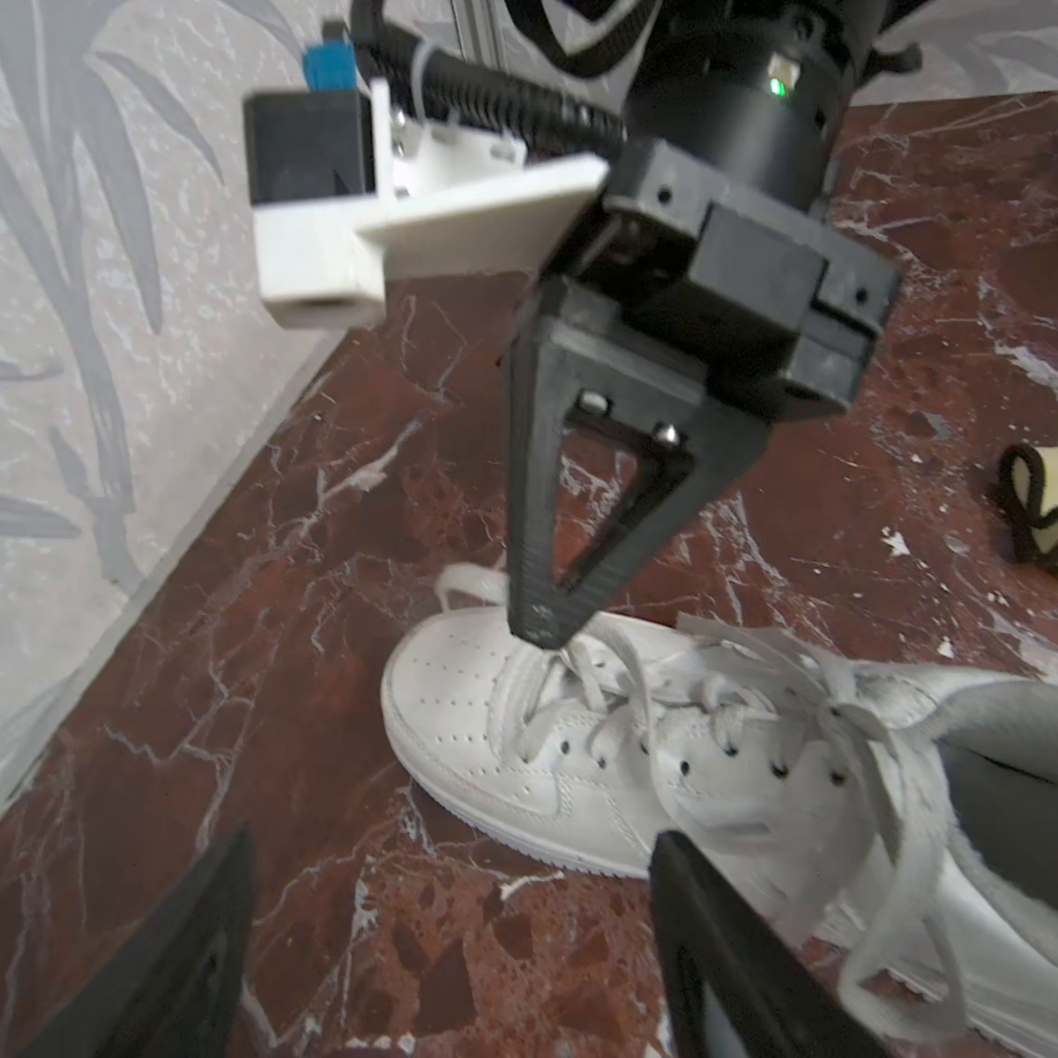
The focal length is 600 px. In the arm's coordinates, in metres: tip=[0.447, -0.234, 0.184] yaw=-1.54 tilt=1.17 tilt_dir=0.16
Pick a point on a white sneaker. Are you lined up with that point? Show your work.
White sneaker: pixel (1039, 846)
Where the gripper would land, going straight down: (583, 968)
Offset right in the picture ≈ 0.146 m
Offset up in the picture ≈ 0.021 m
Picture right, in the arm's axes = (cos(yaw), sin(yaw)) = (cos(-1.54), sin(-1.54)) = (0.031, -1.000)
Picture up, in the arm's axes = (-sin(yaw), cos(yaw)) = (1.000, 0.031)
Move = offset right * picture right + offset up * picture up = 0.146 * (0.031, -1.000) + 0.021 * (1.000, 0.031) = (0.026, -0.145) m
New position = tip + move = (0.447, -0.234) + (0.026, -0.145) = (0.473, -0.379) m
Length of the move = sqrt(0.026^2 + (-0.145)^2) = 0.147 m
Lined up (within 0.02 m)? 0.147 >= 0.02, so no
